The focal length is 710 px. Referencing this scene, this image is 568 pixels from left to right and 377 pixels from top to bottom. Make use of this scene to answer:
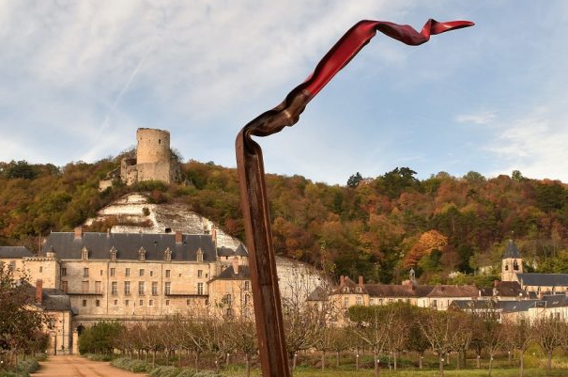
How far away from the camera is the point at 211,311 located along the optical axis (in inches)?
2590

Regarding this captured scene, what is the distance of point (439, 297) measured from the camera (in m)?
78.3

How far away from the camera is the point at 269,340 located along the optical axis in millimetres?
8176

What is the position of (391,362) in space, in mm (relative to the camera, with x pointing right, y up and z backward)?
(6017, -9709, -39270)

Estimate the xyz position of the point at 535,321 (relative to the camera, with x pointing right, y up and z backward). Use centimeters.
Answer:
(1783, -944, -5070)

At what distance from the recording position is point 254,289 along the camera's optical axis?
27.3 ft

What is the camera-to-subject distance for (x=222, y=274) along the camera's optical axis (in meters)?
76.3

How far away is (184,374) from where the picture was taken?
27607 mm

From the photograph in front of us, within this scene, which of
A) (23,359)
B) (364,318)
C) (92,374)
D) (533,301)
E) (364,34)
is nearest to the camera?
(364,34)

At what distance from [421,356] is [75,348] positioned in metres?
39.6

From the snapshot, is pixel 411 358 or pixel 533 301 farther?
pixel 533 301

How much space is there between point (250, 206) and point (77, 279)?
73.3 m

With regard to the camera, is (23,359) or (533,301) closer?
(23,359)

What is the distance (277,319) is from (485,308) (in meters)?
50.8

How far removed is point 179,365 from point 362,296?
3926cm

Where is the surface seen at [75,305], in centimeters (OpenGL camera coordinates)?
(-2324, -1297, -7701)

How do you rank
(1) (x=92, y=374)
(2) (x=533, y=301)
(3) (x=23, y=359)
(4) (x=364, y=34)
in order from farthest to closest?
(2) (x=533, y=301)
(3) (x=23, y=359)
(1) (x=92, y=374)
(4) (x=364, y=34)

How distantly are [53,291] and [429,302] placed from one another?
40050 millimetres

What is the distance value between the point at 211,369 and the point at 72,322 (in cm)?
4183

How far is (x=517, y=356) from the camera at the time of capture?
4339 centimetres

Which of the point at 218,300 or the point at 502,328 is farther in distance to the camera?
the point at 218,300

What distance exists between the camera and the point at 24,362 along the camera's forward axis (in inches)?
1479

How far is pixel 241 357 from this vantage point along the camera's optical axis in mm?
35993
